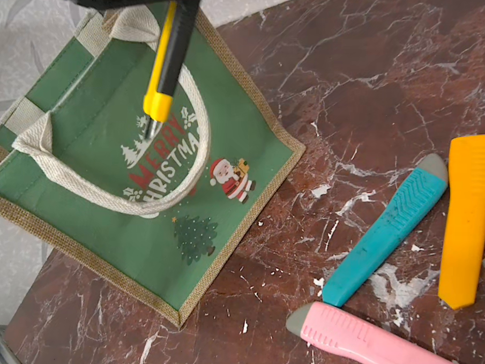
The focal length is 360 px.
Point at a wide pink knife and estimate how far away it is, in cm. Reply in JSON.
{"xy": [335, 331], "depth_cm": 29.7}
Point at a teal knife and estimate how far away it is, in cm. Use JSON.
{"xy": [425, 185], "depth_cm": 31.4}
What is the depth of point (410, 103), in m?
0.386
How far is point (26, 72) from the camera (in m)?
0.739
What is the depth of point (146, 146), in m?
0.350
